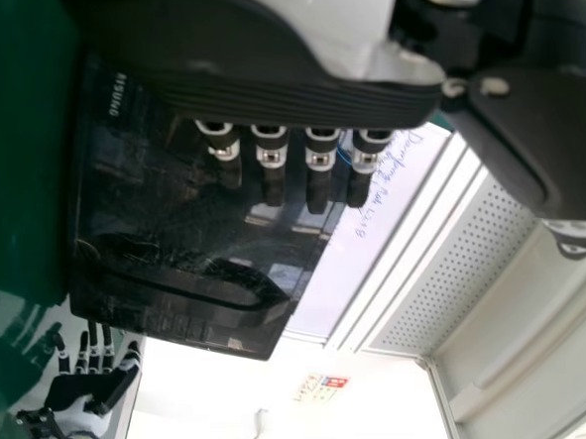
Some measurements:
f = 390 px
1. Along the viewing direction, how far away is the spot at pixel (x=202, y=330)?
roughly 40 cm
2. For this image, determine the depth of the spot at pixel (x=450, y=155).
roughly 68 cm
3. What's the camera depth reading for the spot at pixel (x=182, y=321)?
roughly 39 cm
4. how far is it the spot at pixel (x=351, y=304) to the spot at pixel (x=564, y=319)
roughly 45 cm
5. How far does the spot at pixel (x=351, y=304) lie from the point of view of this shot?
roughly 84 cm
